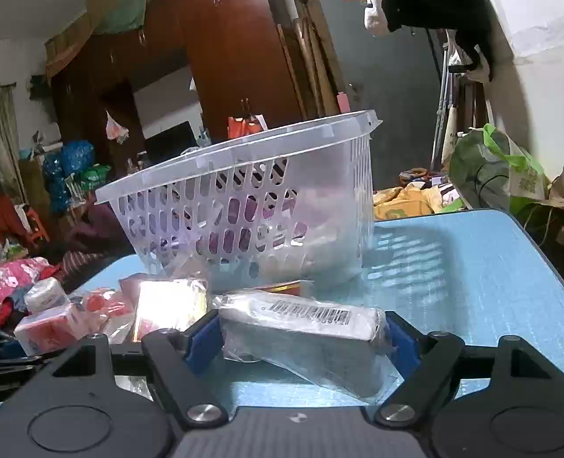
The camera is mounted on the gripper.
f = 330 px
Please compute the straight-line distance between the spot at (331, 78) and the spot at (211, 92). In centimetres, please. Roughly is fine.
100 centimetres
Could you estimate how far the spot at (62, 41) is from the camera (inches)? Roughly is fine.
103 inches
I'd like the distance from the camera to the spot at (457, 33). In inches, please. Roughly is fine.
36 inches
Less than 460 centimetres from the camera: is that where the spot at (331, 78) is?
Yes
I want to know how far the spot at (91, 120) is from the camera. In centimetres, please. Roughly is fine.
288 centimetres
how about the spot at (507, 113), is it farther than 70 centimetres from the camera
Yes
